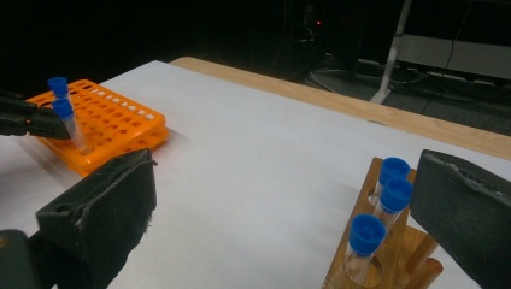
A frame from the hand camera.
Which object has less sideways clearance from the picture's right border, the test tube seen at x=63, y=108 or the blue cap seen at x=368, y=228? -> The blue cap.
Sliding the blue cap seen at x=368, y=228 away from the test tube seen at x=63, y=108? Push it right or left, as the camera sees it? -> Right.
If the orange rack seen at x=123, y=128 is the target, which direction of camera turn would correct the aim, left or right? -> Left.
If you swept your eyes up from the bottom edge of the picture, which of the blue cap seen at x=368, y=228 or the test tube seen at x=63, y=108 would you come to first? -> The blue cap.
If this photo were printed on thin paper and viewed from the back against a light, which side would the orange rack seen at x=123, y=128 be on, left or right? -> Right.
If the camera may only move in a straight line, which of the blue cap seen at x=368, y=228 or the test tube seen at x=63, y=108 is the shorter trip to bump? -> The blue cap.
